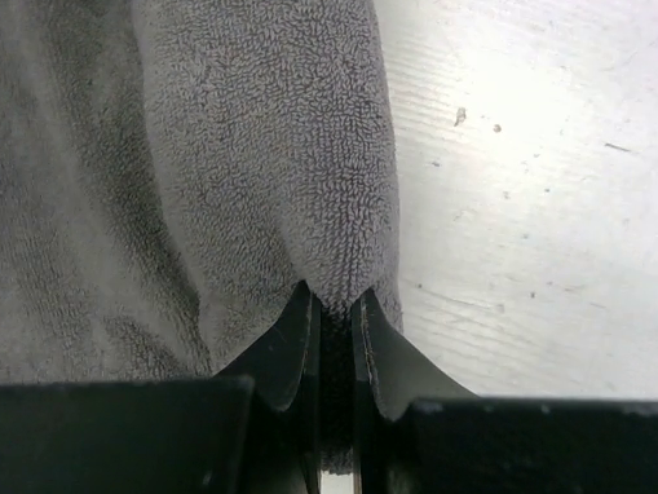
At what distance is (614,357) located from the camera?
20.8 centimetres

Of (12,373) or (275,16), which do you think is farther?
(12,373)

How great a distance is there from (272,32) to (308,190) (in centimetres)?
4.9

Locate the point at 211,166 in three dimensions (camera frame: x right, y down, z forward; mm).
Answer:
(-36, -25, 157)

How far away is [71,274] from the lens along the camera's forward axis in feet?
0.678

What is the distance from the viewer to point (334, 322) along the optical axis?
0.417 feet

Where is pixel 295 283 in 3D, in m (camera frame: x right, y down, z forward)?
(-0.009, 0.010, 0.144)

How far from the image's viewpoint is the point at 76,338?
0.675 feet

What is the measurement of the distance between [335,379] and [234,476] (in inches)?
3.46

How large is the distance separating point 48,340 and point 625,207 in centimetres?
23.8

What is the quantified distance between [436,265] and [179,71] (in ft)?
0.388

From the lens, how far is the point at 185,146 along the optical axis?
159 millimetres

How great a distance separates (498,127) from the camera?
0.636 feet

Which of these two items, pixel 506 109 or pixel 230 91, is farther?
pixel 506 109

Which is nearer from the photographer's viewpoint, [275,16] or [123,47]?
[275,16]

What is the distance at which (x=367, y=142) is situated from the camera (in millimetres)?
141

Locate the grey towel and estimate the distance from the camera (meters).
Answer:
(216,110), 0.154 meters

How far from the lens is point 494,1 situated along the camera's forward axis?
187 millimetres
